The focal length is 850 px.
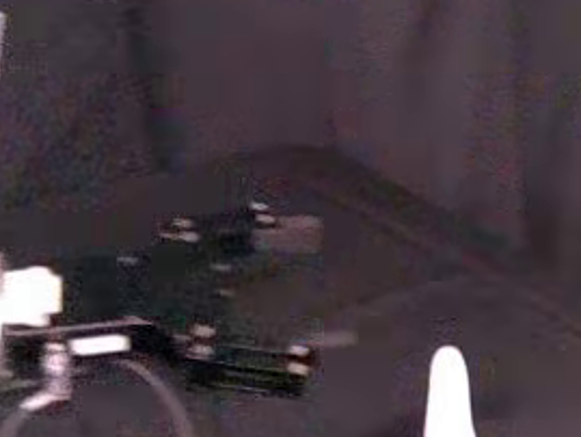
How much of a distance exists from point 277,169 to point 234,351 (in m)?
0.416

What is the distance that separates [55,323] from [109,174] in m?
0.444

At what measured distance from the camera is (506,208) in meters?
0.922

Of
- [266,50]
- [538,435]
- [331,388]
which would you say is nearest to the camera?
[538,435]

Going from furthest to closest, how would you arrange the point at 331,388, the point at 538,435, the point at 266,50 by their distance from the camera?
the point at 266,50, the point at 331,388, the point at 538,435

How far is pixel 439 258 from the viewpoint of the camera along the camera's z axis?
638 millimetres

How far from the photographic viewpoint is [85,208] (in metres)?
0.759

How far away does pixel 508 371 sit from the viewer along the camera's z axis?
1.715ft

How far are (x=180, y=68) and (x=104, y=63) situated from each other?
66 millimetres

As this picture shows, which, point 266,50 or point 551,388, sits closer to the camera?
point 551,388

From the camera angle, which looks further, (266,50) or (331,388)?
(266,50)

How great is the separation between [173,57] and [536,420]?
0.465 metres

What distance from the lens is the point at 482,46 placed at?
83.9 centimetres

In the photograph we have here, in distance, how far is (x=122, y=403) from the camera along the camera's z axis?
529 millimetres

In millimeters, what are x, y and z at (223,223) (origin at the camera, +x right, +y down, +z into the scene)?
(-33, 2, 442)

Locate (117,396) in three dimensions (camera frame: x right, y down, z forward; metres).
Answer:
(-0.103, 0.107, 0.535)

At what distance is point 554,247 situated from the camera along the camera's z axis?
917mm

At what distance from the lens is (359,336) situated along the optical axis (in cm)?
56.8

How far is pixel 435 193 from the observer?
907mm

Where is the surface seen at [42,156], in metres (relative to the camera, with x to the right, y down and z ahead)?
(-0.218, -0.055, 0.783)

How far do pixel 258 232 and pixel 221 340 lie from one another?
74 mm

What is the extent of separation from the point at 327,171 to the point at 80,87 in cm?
22.8

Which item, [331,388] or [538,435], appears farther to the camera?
[331,388]
